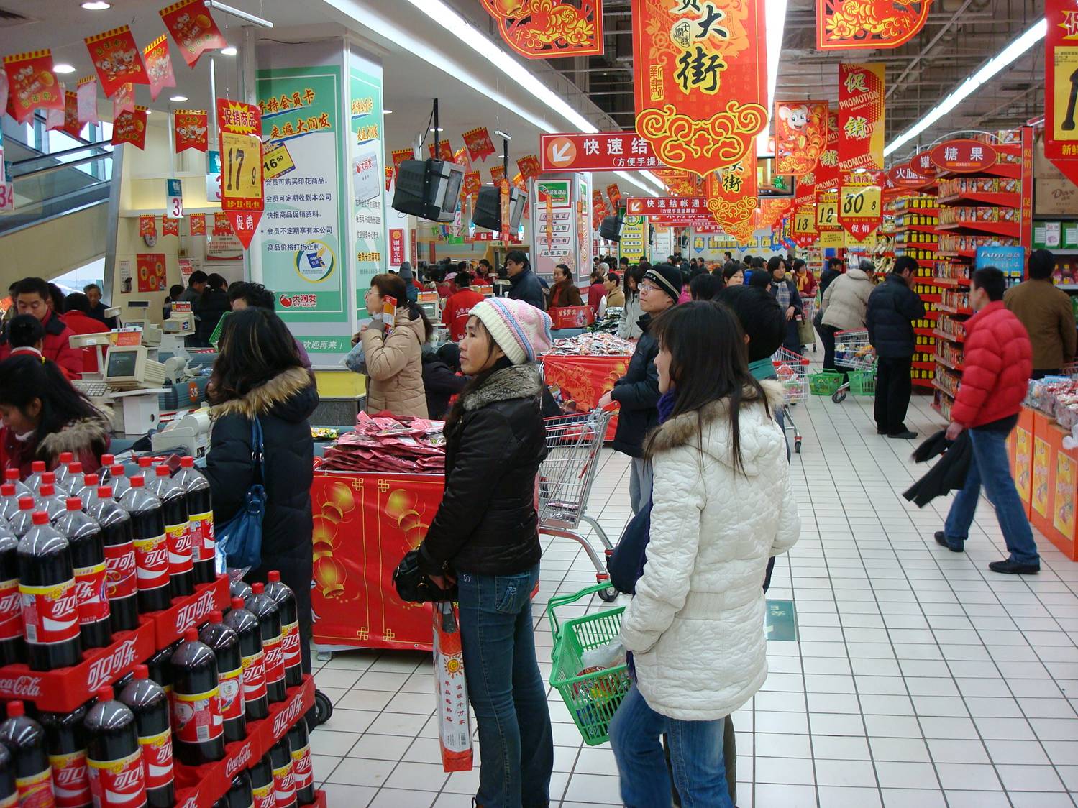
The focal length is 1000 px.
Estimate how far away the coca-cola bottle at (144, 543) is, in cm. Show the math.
Opposite edges: (135, 475), (160, 610)
Real span ≈ 31.3 cm
Span in pixels = √((160 - 135)² + (610 - 475)²) = 137 px
Depth = focal length · real span / span in pixels = 1000 · 31.3 / 137 = 228.5 cm
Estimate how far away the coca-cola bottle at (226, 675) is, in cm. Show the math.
Opposite edges: (212, 610), (243, 738)
Real span ≈ 31.9 cm
Span in pixels = √((243 - 212)² + (738 - 610)²) = 132 px
Depth = focal length · real span / span in pixels = 1000 · 31.9 / 132 = 241.7 cm
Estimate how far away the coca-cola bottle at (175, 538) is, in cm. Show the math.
Opposite edges: (163, 463), (188, 595)
Real span ≈ 32.0 cm
Span in pixels = √((188 - 163)² + (595 - 463)²) = 134 px
Depth = focal length · real span / span in pixels = 1000 · 32.0 / 134 = 238.8 cm
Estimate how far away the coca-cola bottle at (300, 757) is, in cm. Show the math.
Opposite edges: (296, 723), (306, 804)
Real span ≈ 23.4 cm
Span in pixels = √((306 - 296)² + (804 - 723)²) = 82 px
Depth = focal length · real span / span in pixels = 1000 · 23.4 / 82 = 285.4 cm
